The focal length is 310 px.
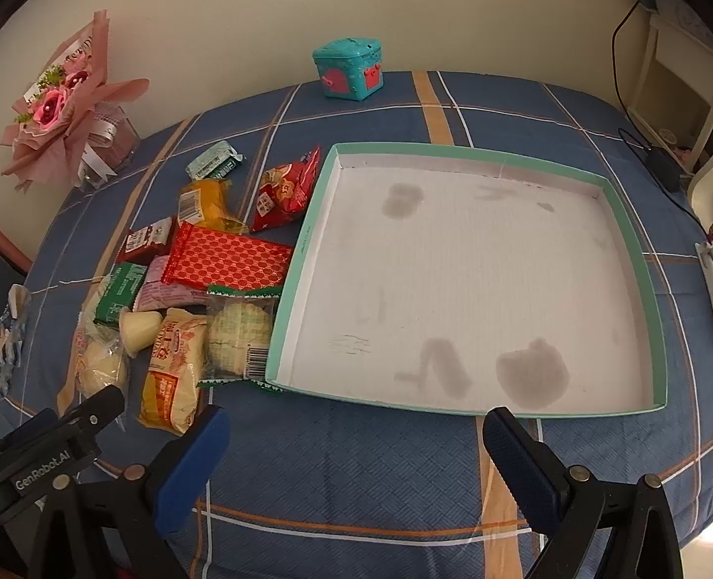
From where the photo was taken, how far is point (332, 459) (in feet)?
0.560

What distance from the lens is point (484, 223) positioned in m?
0.243

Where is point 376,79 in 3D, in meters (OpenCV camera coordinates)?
(0.029, -0.309, 0.370)

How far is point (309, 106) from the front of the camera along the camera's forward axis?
0.386 m

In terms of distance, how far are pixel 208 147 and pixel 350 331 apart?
36.1cm

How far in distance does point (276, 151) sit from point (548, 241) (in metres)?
0.308

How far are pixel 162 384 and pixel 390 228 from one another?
0.216 m

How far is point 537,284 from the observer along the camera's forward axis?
209 millimetres

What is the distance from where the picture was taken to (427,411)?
0.162m

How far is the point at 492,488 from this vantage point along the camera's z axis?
0.485ft

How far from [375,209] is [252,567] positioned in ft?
0.992

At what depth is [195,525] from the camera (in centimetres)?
15.2

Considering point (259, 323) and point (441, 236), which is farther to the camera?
point (441, 236)

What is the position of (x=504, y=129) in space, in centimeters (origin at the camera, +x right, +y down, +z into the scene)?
(18.0, -20.2, 30.7)

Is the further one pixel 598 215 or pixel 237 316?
pixel 598 215

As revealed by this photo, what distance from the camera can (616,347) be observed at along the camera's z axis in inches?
6.86

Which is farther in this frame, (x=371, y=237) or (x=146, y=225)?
(x=146, y=225)
